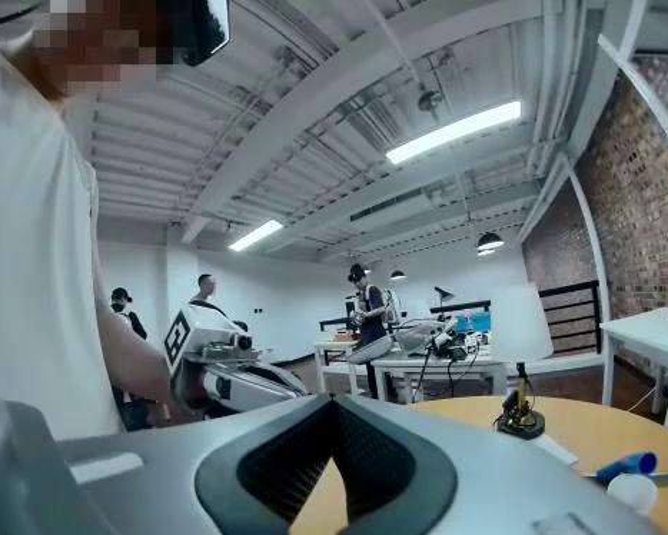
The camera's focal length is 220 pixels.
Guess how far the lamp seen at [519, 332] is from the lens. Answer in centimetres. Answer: 37.4 cm
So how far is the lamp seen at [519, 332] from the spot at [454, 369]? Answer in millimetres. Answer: 788 mm
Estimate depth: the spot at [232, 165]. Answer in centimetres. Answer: 221.9 cm
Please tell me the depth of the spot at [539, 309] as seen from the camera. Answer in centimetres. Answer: 36.2 cm
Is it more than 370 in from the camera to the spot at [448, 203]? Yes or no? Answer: no
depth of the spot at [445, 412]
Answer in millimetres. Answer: 556 mm
